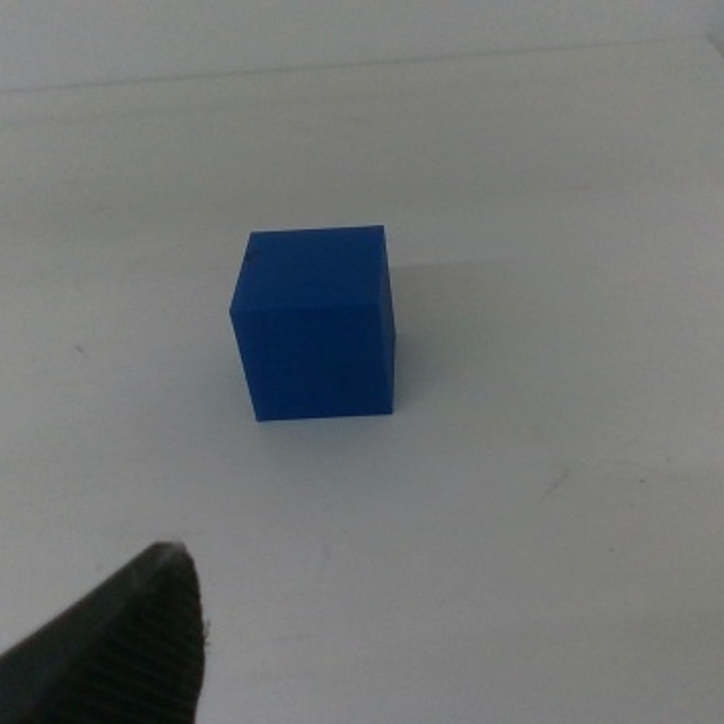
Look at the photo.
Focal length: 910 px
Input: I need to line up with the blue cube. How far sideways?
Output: left: 4.4 cm
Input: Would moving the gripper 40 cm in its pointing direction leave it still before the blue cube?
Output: nope
